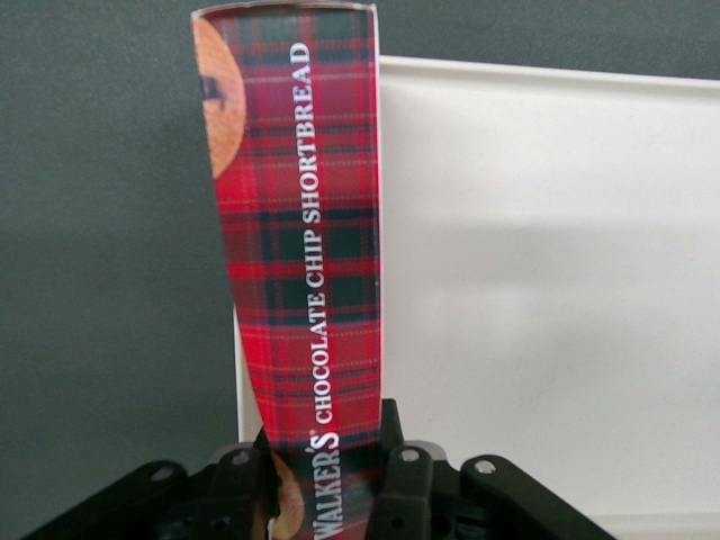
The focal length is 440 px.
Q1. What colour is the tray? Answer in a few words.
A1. White or off-white

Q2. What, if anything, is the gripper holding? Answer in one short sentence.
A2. The gripper is holding a box of Walker's chocolate chip shortbread.

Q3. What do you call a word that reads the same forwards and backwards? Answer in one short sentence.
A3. It is called a palindrome.

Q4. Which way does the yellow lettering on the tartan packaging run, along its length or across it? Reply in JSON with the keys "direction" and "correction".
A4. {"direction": "along its length", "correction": "The lettering is white, not yellow."}

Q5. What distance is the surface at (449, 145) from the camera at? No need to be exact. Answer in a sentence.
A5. The surface at (449, 145) appears at a camera distance of 20cm.

